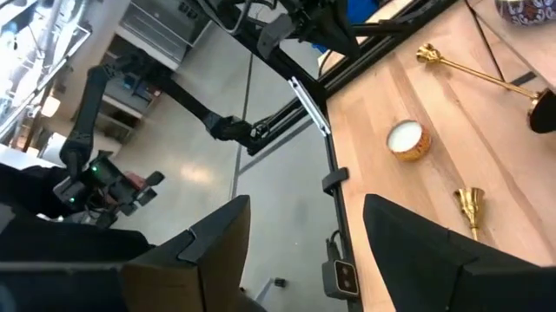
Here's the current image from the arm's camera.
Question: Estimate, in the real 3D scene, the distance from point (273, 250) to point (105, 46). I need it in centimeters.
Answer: They're about 472.8 centimeters apart.

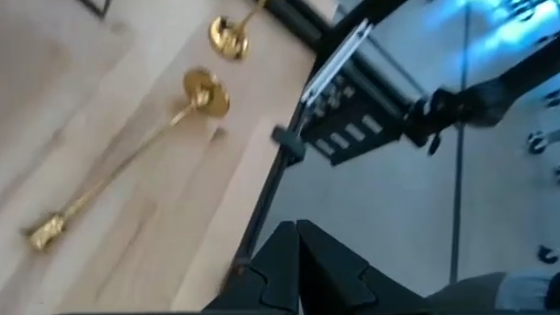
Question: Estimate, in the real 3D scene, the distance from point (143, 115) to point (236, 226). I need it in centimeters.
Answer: They're about 16.9 centimeters apart.

